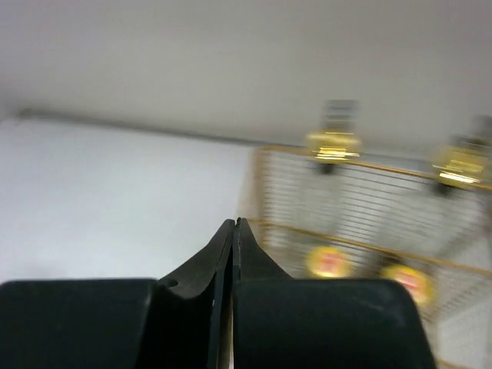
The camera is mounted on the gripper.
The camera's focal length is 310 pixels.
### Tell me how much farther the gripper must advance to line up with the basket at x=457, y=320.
44 millimeters

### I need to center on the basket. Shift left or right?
Right

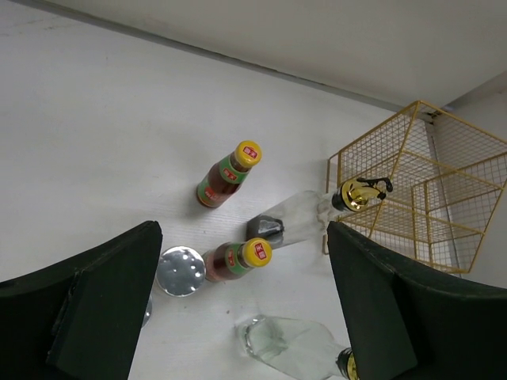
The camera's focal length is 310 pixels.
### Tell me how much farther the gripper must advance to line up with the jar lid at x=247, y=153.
199 millimeters

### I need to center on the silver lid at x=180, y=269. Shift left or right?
Left

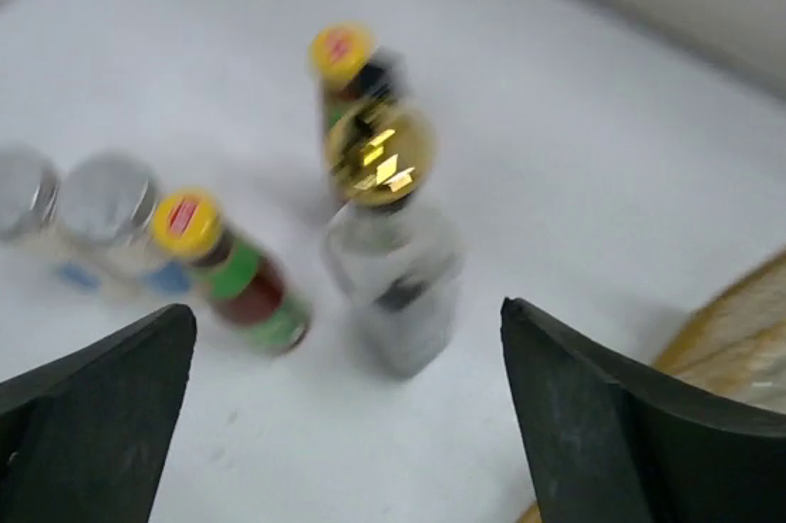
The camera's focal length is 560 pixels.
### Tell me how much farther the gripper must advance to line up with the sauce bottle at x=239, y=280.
101 millimeters

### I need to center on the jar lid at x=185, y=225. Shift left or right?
Left

